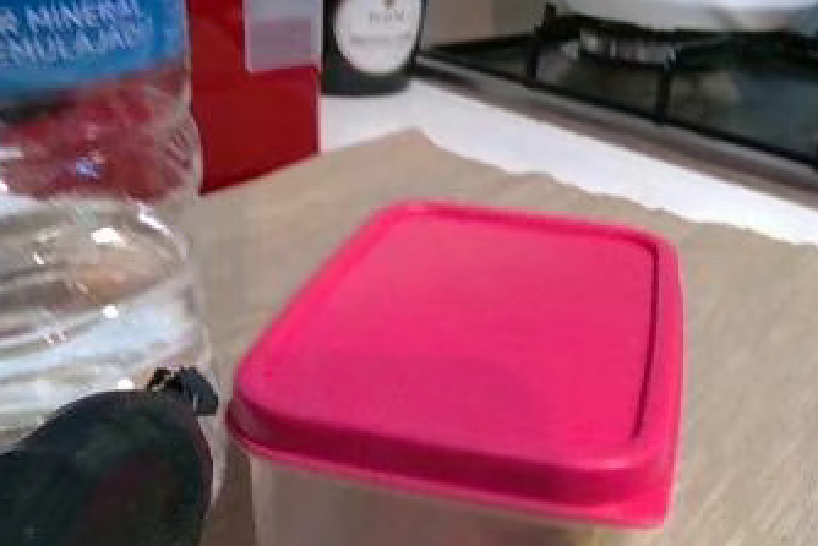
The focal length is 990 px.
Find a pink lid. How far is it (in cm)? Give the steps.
Pixel: (486, 356)
Edge pixels: (276, 323), (680, 385)
Apparent span = sqrt((680 - 276)^2 + (385 - 323)^2) = 409 px
Actual span: about 6.1 cm
Depth = focal length * actual span / apparent span = 990 * 6.1 / 409 = 14.8 cm
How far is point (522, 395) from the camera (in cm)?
13.7
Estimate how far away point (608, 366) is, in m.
0.147
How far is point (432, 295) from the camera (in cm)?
16.5
